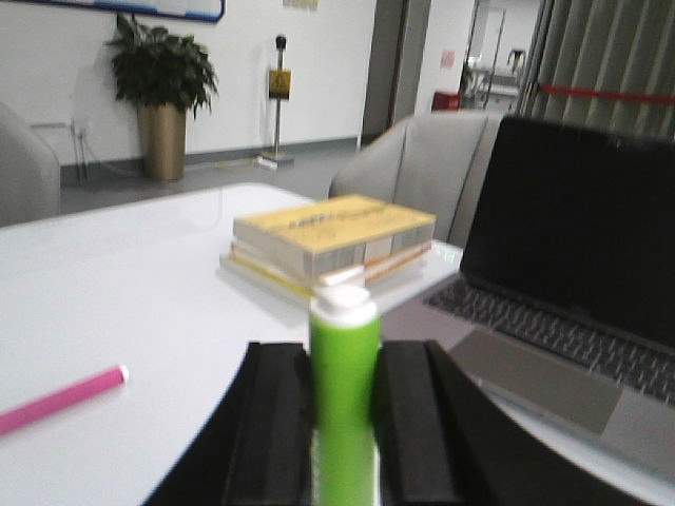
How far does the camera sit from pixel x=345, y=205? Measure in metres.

0.70 metres.

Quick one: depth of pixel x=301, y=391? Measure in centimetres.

10 centimetres.

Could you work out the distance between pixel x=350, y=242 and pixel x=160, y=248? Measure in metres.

0.26 metres.

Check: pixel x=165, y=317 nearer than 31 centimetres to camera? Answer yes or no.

No.

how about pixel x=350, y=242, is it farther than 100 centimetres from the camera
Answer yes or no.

No.

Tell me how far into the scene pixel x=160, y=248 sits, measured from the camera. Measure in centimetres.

66 centimetres.

